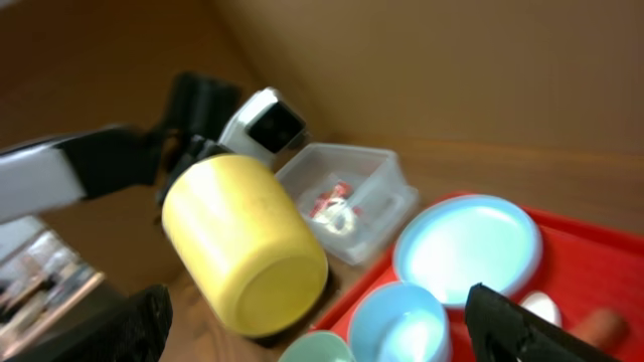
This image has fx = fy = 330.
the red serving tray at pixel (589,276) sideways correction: right 0.284 m
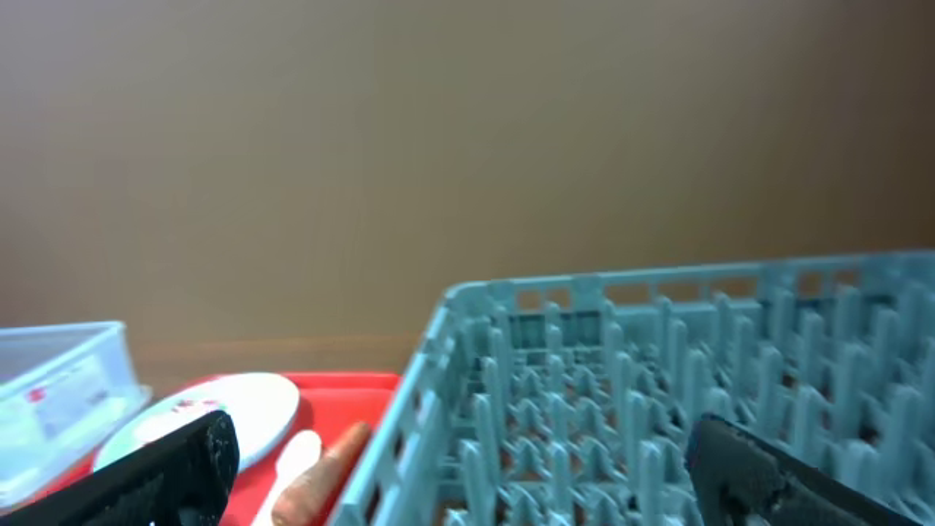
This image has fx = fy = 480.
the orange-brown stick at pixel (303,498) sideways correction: left 0.120 m
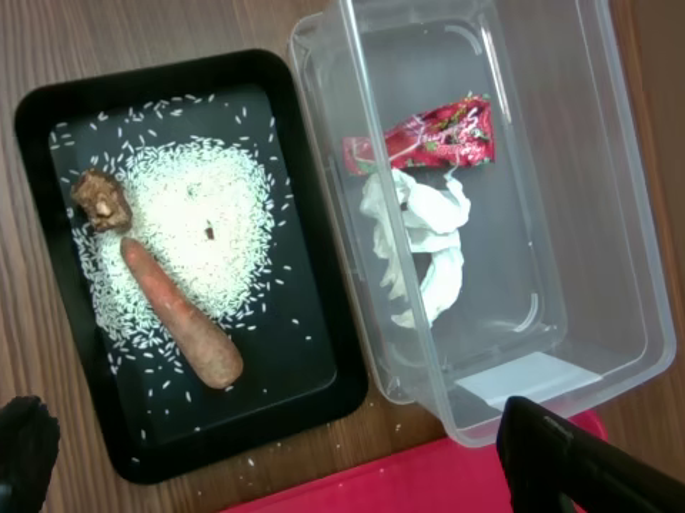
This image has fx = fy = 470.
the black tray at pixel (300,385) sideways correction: right 0.018 m
